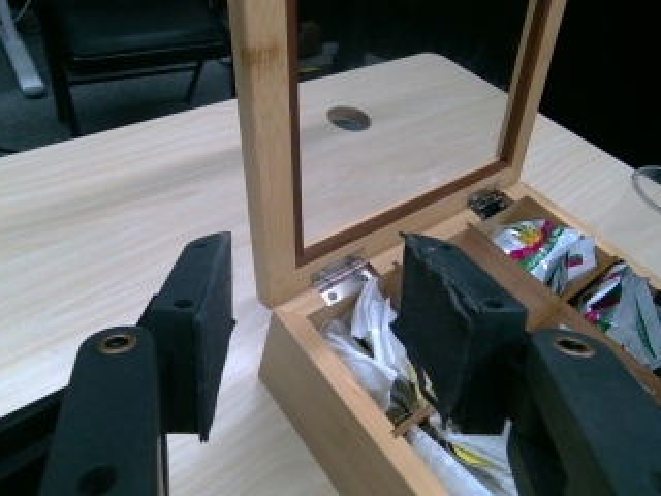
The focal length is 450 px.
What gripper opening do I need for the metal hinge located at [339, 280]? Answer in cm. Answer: 1.9 cm.
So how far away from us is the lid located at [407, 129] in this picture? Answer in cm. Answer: 24.5 cm.
